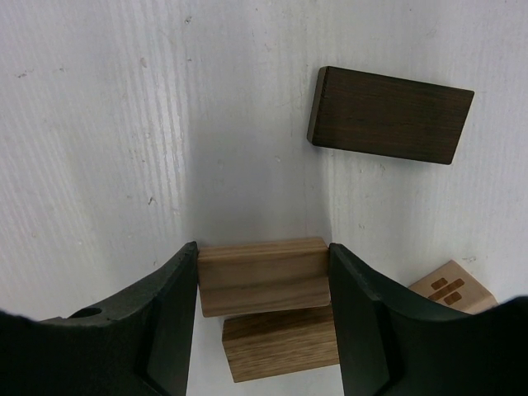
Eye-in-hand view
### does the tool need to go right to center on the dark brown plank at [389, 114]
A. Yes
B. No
A. Yes

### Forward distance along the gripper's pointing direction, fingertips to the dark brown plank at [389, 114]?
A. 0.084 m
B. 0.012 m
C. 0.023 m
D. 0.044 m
C. 0.023 m

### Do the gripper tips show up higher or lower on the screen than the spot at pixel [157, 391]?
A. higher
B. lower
A. higher

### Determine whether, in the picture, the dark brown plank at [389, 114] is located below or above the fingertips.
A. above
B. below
A. above

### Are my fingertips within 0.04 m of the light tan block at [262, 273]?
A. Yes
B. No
A. Yes

